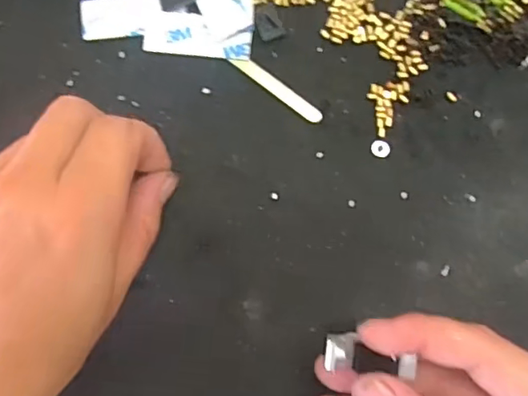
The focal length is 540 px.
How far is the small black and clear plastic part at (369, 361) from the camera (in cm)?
22.7
